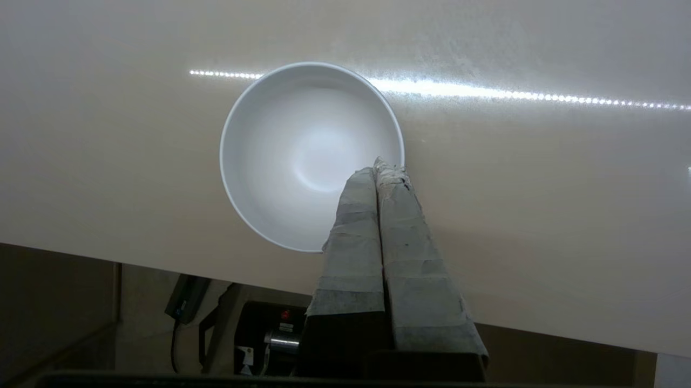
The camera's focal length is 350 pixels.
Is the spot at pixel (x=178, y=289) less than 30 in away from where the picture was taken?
No

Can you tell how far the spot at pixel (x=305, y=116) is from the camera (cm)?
25.8 cm

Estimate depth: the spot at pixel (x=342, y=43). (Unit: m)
0.261 m

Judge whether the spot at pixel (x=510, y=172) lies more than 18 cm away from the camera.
Yes

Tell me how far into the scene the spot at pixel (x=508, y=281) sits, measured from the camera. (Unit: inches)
10.5 in

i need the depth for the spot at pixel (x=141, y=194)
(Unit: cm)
29.6 cm

